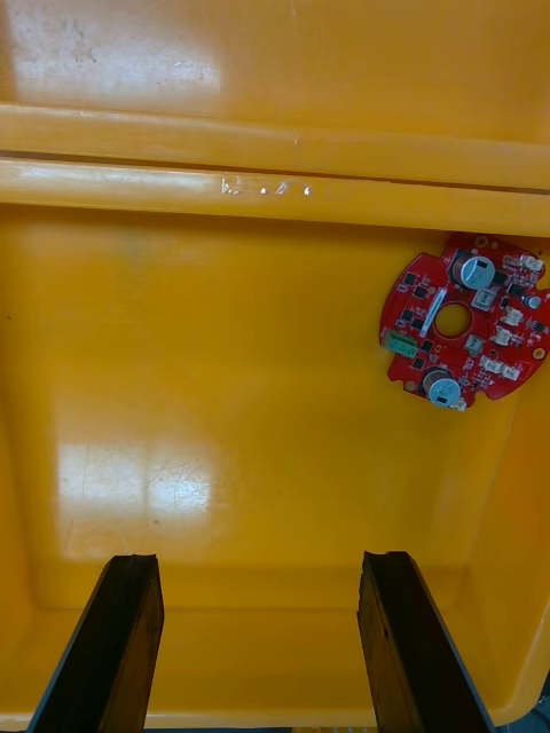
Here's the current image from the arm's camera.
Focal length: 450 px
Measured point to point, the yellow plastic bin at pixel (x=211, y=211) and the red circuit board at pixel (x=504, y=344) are 17.0 cm apart.
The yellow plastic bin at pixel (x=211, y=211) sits 16.4 cm from the camera.
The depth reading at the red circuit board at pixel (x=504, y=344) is 23.7 cm.
